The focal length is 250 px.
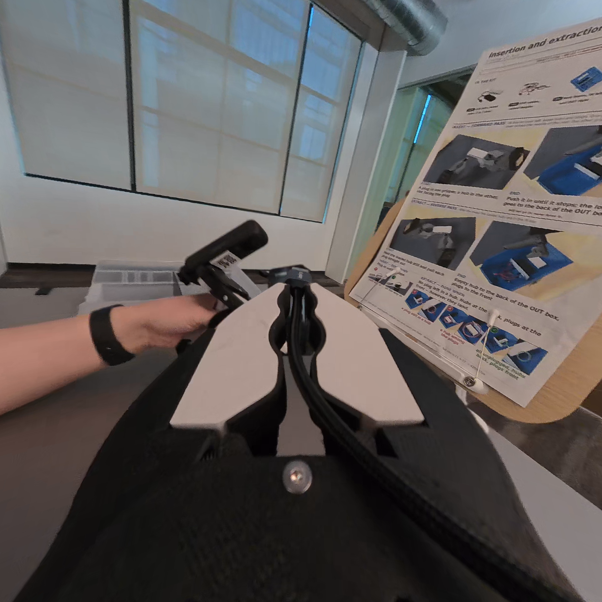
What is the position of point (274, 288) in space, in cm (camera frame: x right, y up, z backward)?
(-1.3, 0.6, -12.1)

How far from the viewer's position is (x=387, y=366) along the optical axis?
0.261 feet

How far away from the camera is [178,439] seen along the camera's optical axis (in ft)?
0.199

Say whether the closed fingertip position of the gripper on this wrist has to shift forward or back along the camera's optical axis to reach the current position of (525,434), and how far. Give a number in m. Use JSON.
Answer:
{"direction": "forward", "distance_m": 1.349}

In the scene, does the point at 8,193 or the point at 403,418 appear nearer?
the point at 403,418

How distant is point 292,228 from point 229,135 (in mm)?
1210

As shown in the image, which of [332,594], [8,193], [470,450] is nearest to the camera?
[332,594]

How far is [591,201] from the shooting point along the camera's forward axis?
0.880ft

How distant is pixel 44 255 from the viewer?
2.181 meters

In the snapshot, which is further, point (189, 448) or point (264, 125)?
point (264, 125)

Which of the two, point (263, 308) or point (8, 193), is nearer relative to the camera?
point (263, 308)

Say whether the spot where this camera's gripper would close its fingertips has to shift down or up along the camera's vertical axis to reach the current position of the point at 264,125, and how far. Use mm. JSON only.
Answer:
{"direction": "up", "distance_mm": 1888}

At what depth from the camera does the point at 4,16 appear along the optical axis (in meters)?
1.654

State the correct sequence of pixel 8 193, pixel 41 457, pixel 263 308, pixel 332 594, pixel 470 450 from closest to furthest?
1. pixel 332 594
2. pixel 470 450
3. pixel 263 308
4. pixel 41 457
5. pixel 8 193

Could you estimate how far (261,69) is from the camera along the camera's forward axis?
8.216 feet

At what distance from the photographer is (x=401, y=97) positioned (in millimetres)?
3003

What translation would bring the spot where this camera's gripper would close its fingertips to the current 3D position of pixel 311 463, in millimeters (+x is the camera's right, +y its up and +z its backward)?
(3, -41, 92)

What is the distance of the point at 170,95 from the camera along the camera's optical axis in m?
2.236

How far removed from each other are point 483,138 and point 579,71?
3.97 inches

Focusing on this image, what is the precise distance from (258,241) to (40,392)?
0.298 m

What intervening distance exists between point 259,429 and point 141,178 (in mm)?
2964

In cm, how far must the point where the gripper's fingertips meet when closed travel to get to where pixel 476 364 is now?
27.8

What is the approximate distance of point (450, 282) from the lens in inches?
14.06

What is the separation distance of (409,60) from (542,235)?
3687mm

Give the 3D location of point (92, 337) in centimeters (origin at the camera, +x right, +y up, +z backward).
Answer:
(-23.8, -4.2, -28.9)

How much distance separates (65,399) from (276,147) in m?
3.177

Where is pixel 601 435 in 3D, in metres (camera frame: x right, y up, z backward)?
(1.940, -0.870, -1.628)
